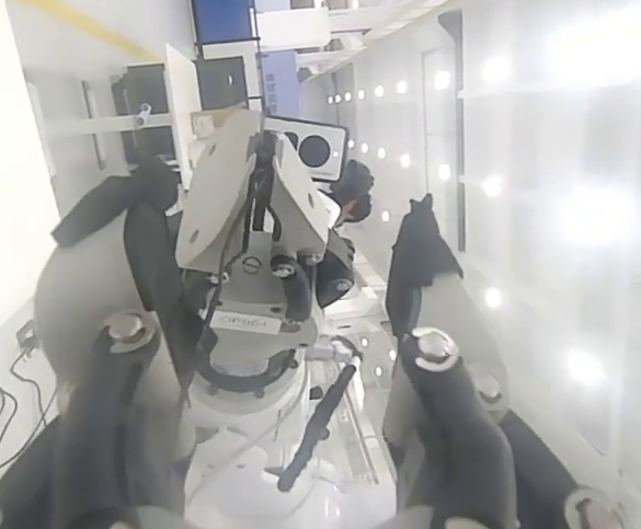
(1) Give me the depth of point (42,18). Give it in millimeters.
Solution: 2053 millimeters.
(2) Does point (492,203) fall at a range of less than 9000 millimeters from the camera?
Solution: Yes.
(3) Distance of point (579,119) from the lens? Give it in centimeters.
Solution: 507.1 centimeters.
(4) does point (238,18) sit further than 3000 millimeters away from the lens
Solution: Yes.
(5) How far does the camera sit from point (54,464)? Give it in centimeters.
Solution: 7.5 centimeters.
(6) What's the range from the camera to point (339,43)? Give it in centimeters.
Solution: 670.0 centimeters.
